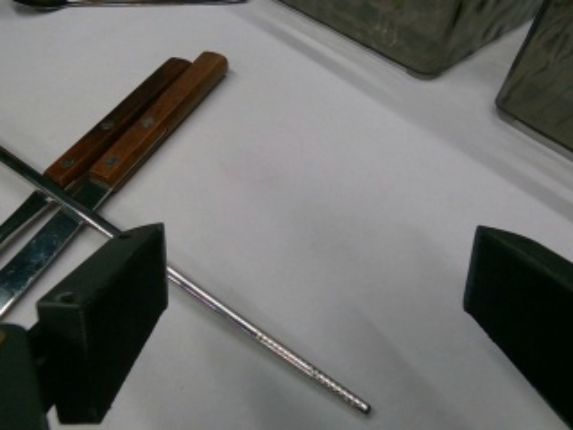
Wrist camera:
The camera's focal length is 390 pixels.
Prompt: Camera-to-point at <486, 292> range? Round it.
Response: 9 cm

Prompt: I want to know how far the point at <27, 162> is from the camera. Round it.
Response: 18 cm

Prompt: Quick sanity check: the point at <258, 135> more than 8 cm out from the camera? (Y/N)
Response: Y

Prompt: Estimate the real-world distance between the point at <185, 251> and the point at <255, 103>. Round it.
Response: 9 cm

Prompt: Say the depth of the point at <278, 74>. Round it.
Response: 22 cm

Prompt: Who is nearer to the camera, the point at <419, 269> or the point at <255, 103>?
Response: the point at <419, 269>

